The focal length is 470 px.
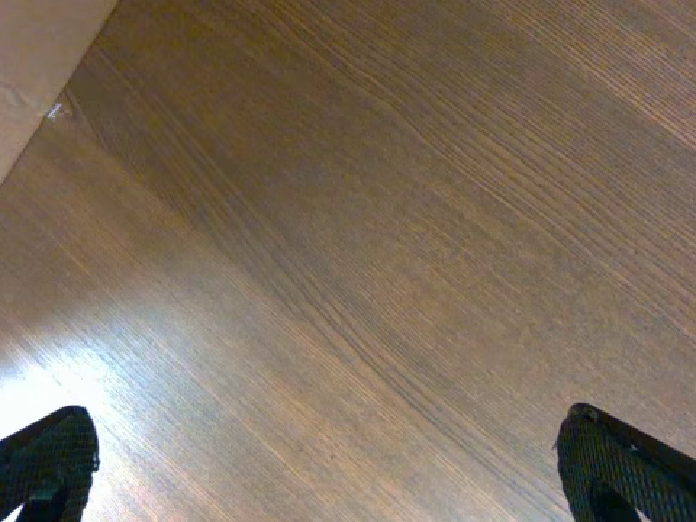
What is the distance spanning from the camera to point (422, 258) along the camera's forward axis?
0.364 m

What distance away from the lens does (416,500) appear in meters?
0.366

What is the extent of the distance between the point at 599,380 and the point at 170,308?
1.130 ft

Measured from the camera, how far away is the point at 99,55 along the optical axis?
41.8cm

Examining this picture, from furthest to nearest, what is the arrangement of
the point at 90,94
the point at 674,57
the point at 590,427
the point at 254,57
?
the point at 90,94 > the point at 254,57 > the point at 674,57 > the point at 590,427

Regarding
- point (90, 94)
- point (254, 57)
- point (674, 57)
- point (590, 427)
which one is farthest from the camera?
point (90, 94)

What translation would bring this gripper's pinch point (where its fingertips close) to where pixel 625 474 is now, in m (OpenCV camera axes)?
(0.048, 0.000, -0.019)

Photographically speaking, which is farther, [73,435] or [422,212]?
[422,212]

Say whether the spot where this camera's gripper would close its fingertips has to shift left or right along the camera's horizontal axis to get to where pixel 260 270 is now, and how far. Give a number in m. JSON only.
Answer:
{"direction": "left", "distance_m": 0.069}

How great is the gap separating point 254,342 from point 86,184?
8.43 inches

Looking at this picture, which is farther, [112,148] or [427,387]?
[112,148]

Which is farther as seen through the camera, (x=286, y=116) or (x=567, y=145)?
(x=286, y=116)

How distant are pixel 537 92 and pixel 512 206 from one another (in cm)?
8.6

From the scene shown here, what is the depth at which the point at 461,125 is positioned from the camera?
359mm

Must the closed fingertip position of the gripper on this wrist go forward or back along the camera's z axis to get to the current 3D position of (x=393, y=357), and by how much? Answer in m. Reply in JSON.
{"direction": "forward", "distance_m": 0.274}

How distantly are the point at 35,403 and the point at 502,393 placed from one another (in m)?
0.422

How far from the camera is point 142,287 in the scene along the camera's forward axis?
0.411 meters

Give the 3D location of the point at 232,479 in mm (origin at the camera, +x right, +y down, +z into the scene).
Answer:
(-98, 186, 396)

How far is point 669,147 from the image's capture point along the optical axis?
332 millimetres

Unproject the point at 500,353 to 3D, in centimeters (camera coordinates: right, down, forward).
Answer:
(11.4, 6.9, 35.3)

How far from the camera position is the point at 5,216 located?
0.439m

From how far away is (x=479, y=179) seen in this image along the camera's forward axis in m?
0.356

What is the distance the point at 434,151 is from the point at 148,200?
9.75 inches

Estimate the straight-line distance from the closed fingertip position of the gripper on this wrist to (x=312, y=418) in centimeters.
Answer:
30.2

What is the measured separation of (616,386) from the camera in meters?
0.338

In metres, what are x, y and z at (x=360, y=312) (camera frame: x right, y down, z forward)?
(0.010, 0.041, 0.374)

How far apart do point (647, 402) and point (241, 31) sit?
1.391 ft
